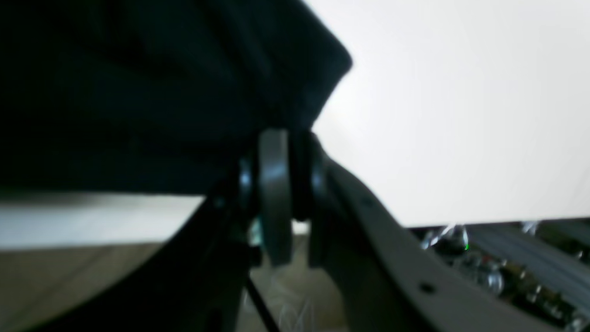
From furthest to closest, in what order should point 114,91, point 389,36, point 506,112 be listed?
point 506,112, point 389,36, point 114,91

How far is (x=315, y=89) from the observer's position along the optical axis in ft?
0.552

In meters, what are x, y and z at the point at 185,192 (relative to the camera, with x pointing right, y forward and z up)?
(-0.052, 0.150, -0.012)

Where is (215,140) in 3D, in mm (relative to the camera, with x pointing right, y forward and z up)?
(-36, 147, 12)

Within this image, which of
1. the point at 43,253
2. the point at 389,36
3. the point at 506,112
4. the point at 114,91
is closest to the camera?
the point at 114,91

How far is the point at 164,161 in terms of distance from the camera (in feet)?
0.468

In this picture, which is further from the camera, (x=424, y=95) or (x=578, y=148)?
(x=578, y=148)

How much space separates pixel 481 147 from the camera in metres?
0.276

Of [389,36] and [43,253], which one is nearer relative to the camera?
[389,36]

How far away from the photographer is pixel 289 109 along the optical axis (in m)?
0.162

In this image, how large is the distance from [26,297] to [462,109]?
1.130 metres

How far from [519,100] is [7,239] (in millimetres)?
355

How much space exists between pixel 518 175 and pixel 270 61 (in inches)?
11.45

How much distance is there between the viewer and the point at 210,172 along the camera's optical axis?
0.495 ft

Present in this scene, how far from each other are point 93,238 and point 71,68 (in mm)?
77

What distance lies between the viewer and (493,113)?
0.264 m

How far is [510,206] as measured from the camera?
1.101 feet

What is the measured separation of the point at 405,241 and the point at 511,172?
306mm

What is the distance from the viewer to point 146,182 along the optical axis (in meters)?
0.143

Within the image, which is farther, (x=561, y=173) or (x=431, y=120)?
(x=561, y=173)

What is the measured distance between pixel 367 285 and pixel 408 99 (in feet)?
0.576

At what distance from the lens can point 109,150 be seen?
13.2cm

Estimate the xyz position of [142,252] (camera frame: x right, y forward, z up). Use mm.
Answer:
(-464, 963, -262)
